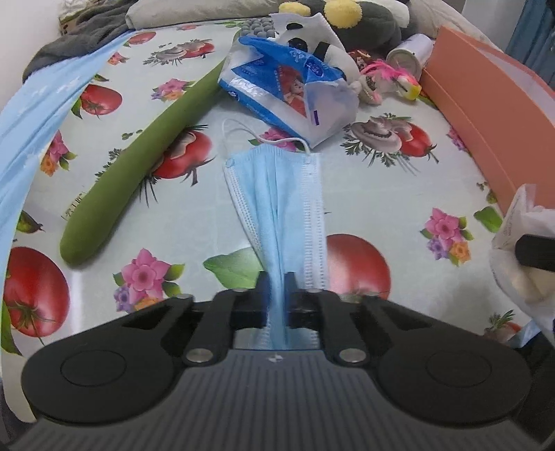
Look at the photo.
- Report the depth value at the light blue face mask at (278, 194). Give it in cm.
- around 19 cm
- Report the depth value at the blue tissue pack at (288, 83). Give it in cm.
- around 24 cm
- Report the depth value at the long green plush at (139, 163). Give it in cm.
- around 20 cm
- Report the depth value at the surface at (260, 260). Give it in cm.
- around 17 cm
